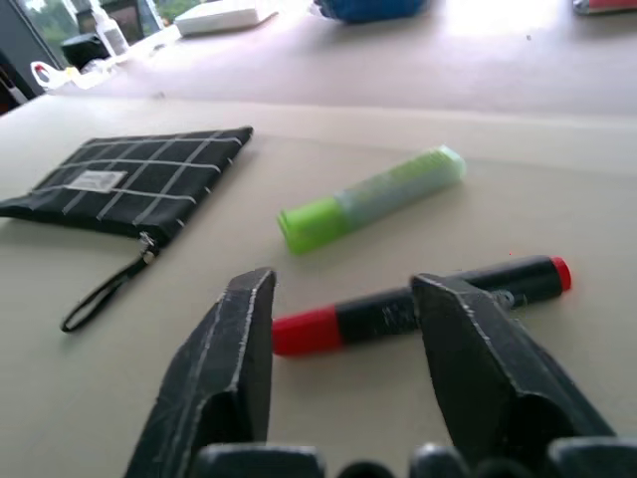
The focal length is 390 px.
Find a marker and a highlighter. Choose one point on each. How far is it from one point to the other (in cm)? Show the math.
Marker: pixel (383, 315), depth ≈ 16.2 cm
Highlighter: pixel (373, 198), depth ≈ 21.0 cm
Gap across the image ≈ 5.3 cm
Depth gap = 21.0 - 16.2 = 4.8 cm
Total distance = √(gap across the image² + depth gap²) = √(5.3² + 4.8²) = 7.2 cm
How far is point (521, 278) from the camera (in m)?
0.155
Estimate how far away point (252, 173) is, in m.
0.295
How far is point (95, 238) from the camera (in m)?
0.283
